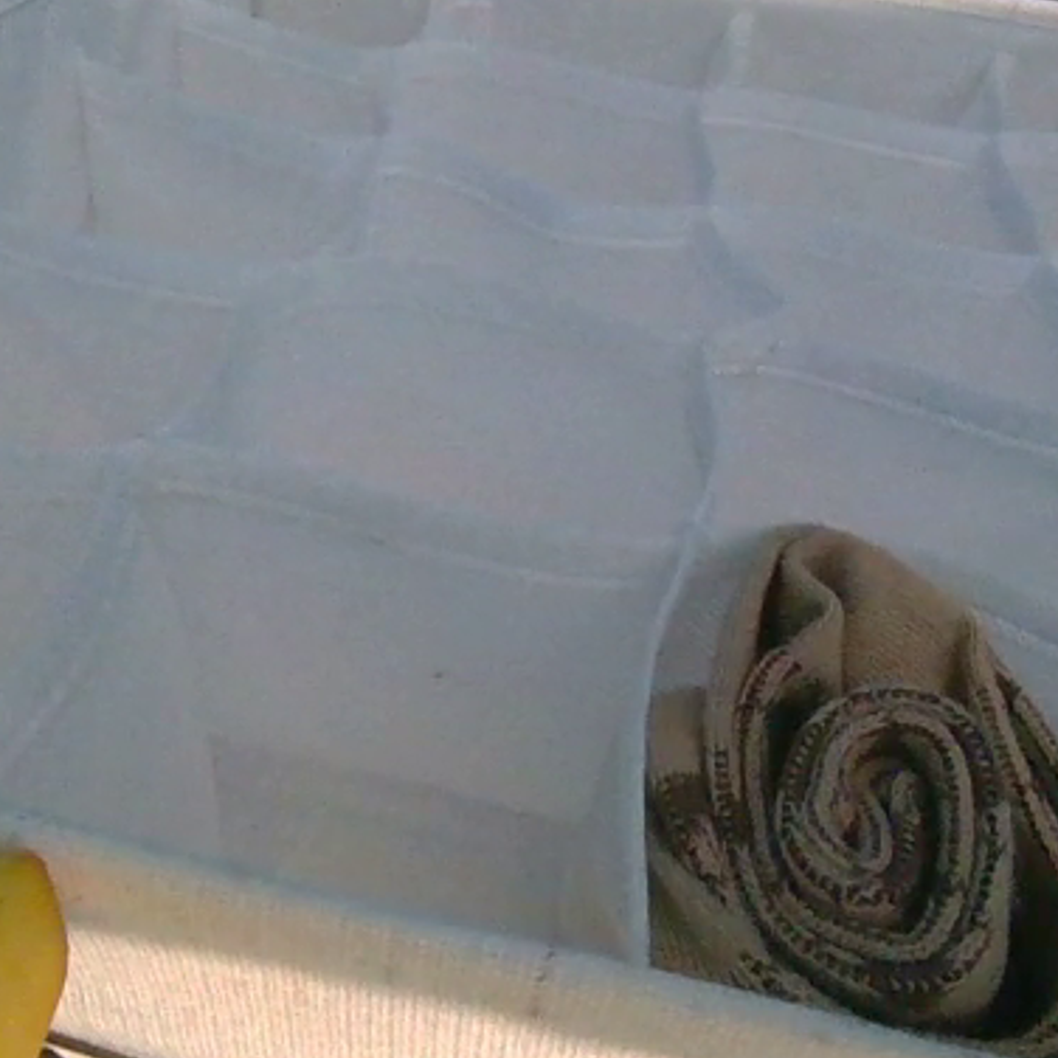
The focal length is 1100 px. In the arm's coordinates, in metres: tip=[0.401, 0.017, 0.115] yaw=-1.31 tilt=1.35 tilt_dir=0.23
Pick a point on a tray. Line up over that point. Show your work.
Tray: at (392, 1042)
Going straight down, the gripper lands at: (600, 928)
Error right in the picture ≈ -0.017 m
Error up in the picture ≈ -0.004 m
Picture right, in the arm's axes = (cos(yaw), sin(yaw)) = (cos(-1.31), sin(-1.31)) = (0.258, -0.966)
Picture up, in the arm's axes = (-sin(yaw), cos(yaw)) = (0.966, 0.258)
Move = error right × picture right + error up × picture up = -0.017 × (0.258, -0.966) + (-0.004) × (0.966, 0.258) = (-0.008, 0.015) m
Goal = tip + move = (0.401, 0.017) + (-0.008, 0.015) = (0.393, 0.032) m
Length of the move = √((-0.008)² + 0.015²) = 0.017 m
Lined up already (within 0.02 m)? 0.017 < 0.02, so yes
